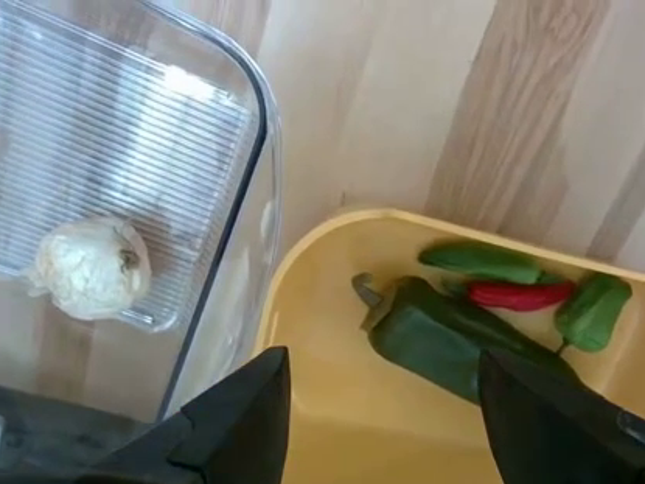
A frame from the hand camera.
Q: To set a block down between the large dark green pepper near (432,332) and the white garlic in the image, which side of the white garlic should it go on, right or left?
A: right
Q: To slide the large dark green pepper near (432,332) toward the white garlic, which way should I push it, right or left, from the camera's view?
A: left
